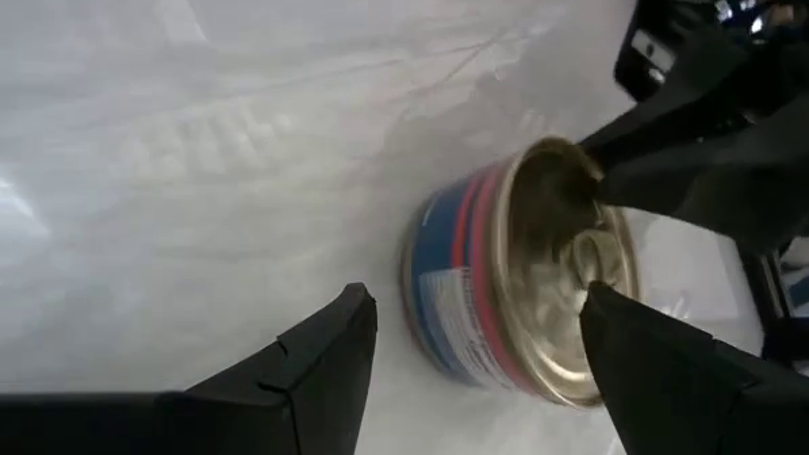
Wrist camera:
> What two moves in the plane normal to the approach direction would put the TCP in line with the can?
0.5 in to the right and 0.4 in up in the gripper frame.
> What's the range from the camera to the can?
Its depth is about 5.0 in.
